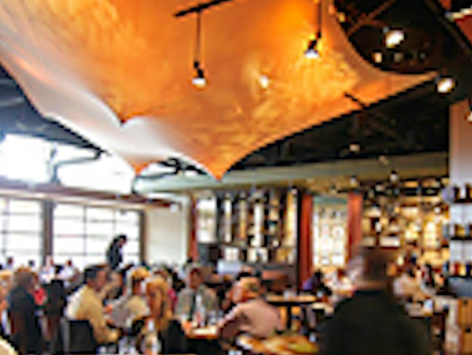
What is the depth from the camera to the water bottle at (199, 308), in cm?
602.7
